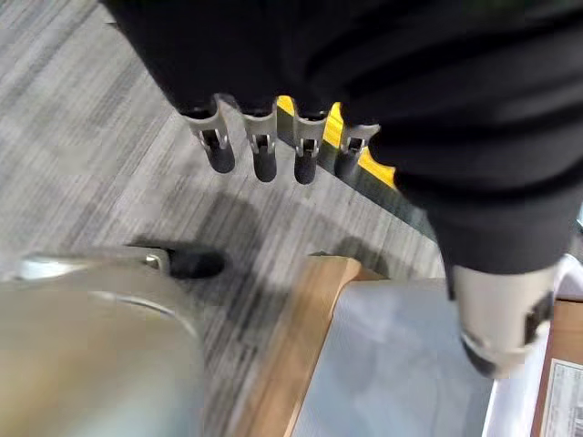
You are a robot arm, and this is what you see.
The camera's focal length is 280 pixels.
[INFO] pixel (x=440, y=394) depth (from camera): 279mm.
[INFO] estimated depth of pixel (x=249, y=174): 599mm.
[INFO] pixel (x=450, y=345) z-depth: 294mm.
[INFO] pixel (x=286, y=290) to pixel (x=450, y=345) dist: 372mm.
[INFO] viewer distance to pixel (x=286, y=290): 618mm.
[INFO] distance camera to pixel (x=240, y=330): 582mm.
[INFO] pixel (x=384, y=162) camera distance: 72mm.
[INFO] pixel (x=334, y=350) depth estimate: 444mm.
